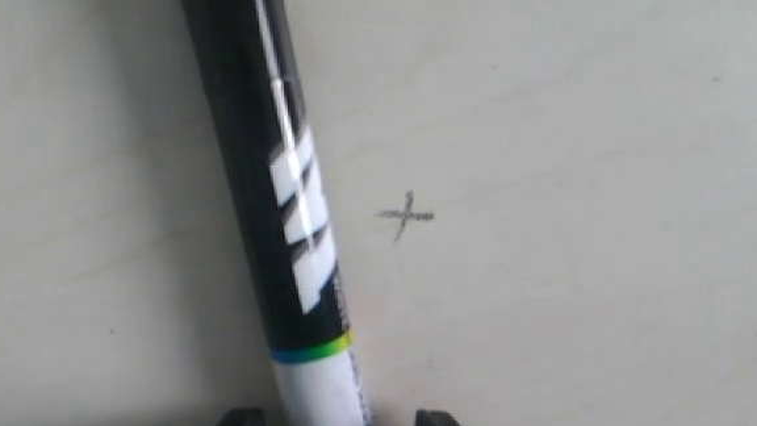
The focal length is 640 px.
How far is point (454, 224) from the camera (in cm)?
11.8
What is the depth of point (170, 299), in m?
0.12
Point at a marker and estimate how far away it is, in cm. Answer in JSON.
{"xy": [241, 36], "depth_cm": 9.3}
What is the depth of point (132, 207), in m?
0.11
